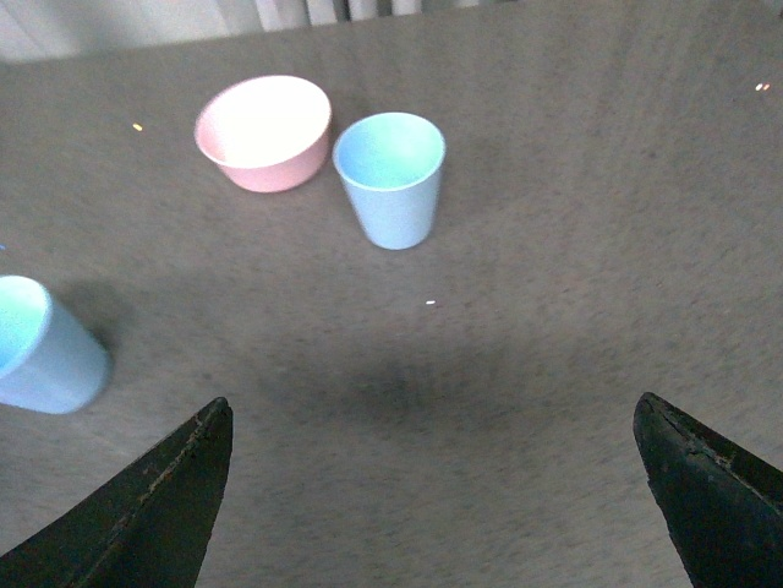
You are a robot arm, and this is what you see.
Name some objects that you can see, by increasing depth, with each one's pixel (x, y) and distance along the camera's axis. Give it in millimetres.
- light blue cup: [49, 363], 302 mm
- light blue cup: [388, 164], 381 mm
- pink bowl: [266, 134], 479 mm

